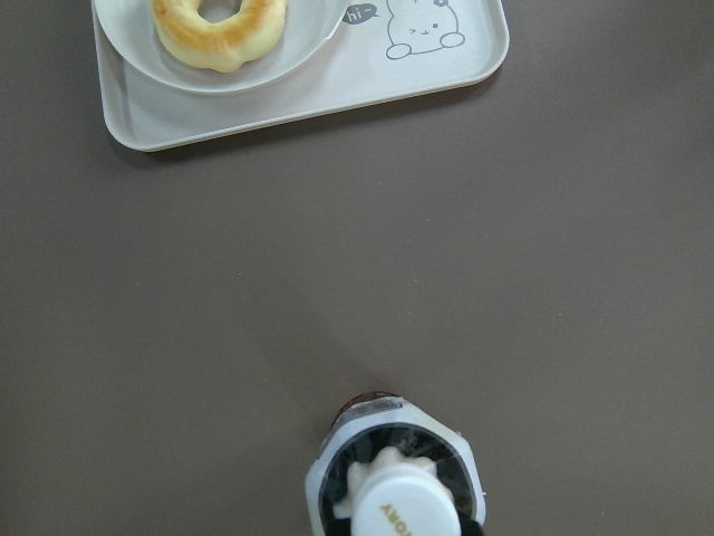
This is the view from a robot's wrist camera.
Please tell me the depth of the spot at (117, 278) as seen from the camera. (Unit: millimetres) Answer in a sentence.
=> The depth of the spot at (117, 278) is 381mm.
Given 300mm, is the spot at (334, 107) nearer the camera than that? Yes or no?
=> no
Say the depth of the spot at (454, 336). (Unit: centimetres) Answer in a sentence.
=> The spot at (454, 336) is at a depth of 35.8cm.
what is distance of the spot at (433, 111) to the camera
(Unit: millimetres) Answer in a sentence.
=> From the lens, the spot at (433, 111) is about 382mm away.
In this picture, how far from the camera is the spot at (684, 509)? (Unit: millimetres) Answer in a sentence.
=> The spot at (684, 509) is at a depth of 333mm.
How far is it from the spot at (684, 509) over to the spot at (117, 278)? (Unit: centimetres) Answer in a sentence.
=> The distance of the spot at (684, 509) from the spot at (117, 278) is about 42.0cm.
